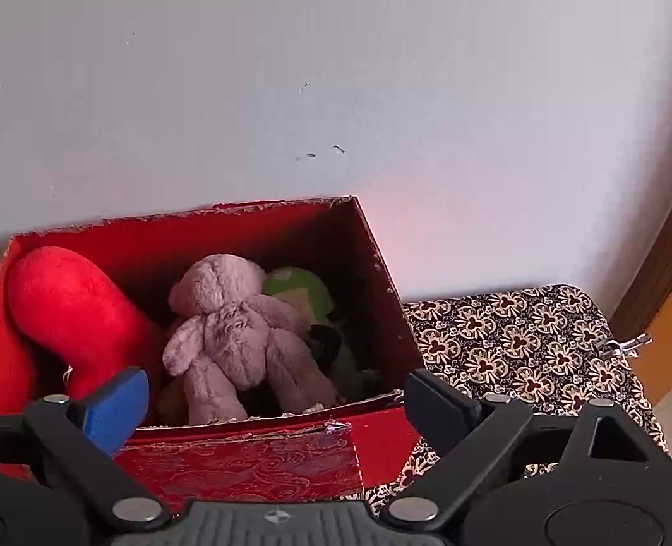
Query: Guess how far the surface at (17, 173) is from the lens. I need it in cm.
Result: around 32.3 cm
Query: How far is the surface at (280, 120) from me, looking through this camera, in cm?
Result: around 34.9 cm
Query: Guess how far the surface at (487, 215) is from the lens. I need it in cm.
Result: around 45.8 cm
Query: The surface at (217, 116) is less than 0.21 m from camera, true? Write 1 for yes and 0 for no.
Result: 0
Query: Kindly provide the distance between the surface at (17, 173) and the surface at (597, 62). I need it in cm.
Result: around 52.7 cm
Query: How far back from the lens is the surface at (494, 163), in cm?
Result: around 41.6 cm
